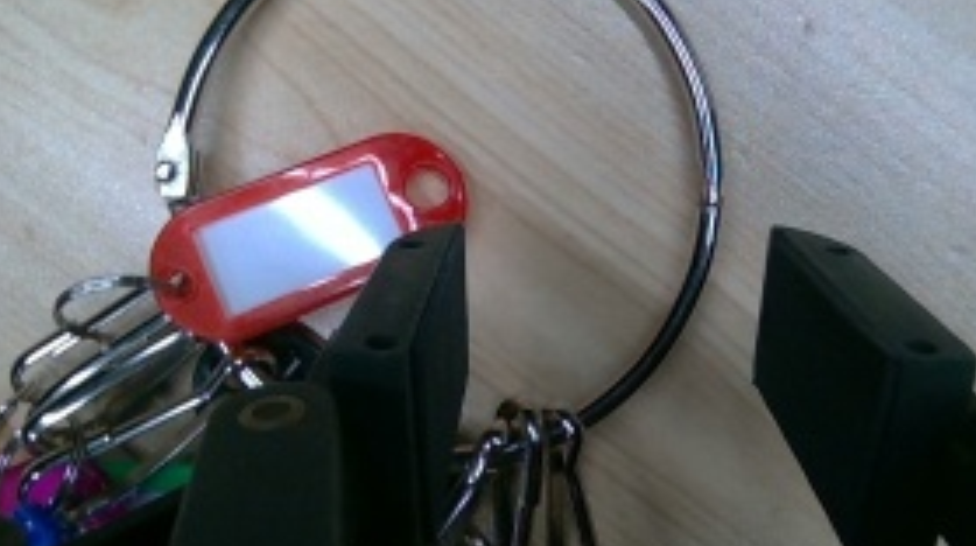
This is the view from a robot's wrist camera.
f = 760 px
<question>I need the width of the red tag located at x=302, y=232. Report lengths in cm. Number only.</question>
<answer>2.0</answer>
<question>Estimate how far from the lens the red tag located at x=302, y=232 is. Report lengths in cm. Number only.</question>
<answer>11.2</answer>
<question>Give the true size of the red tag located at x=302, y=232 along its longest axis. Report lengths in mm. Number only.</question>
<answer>46</answer>
